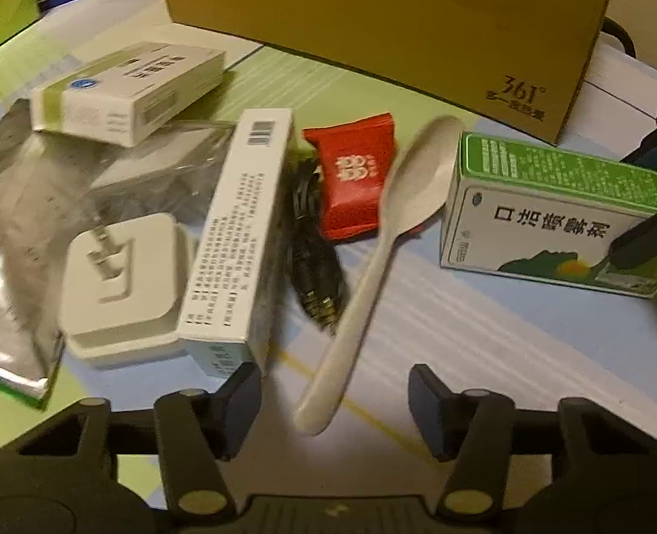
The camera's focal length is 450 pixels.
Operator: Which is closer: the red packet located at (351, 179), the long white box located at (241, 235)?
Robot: the long white box
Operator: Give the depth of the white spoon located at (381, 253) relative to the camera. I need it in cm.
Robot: roughly 19.9 cm
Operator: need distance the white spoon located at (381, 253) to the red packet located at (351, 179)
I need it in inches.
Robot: roughly 1.5 in
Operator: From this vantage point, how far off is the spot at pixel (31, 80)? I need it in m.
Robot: roughly 0.318 m
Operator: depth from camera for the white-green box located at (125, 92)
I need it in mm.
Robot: roughly 194 mm
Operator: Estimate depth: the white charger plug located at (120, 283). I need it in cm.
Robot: roughly 17.0 cm
